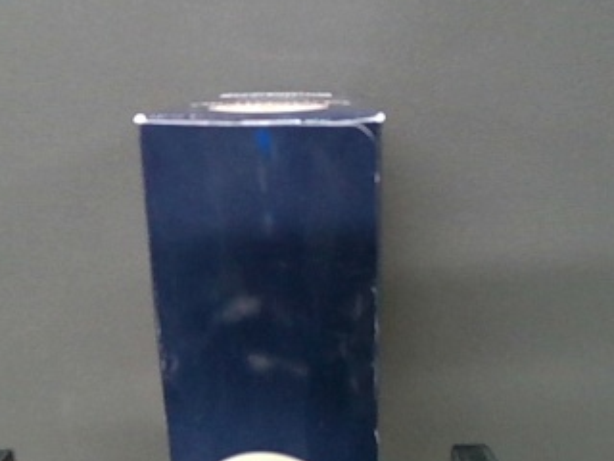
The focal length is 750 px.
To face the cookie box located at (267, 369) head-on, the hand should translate 1 centimeter right and 4 centimeters up.
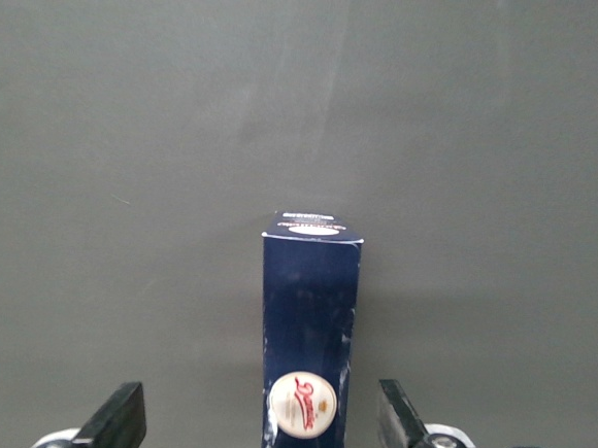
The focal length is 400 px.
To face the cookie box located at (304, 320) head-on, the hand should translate 2 centimeters right and 3 centimeters up.
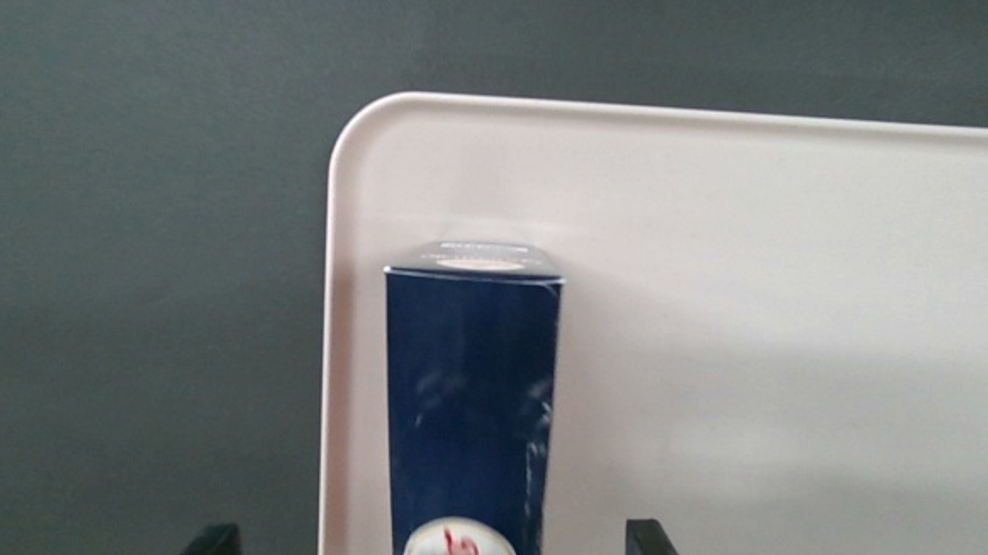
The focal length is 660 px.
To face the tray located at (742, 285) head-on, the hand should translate 13 centimeters right and 4 centimeters up.
